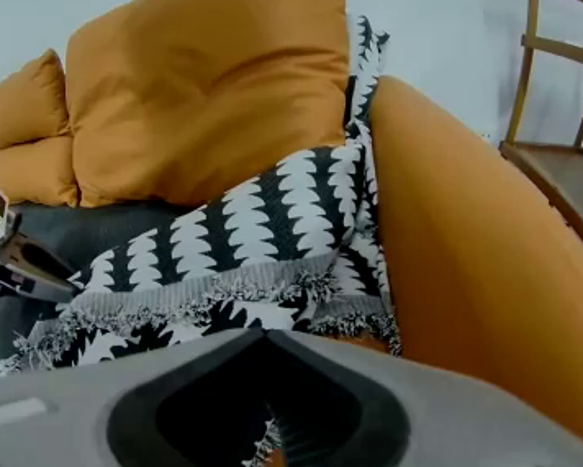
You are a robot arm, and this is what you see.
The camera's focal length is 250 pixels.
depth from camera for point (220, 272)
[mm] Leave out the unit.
254
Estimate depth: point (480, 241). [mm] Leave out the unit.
136
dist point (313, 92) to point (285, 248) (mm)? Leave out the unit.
193
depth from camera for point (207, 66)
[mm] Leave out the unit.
270
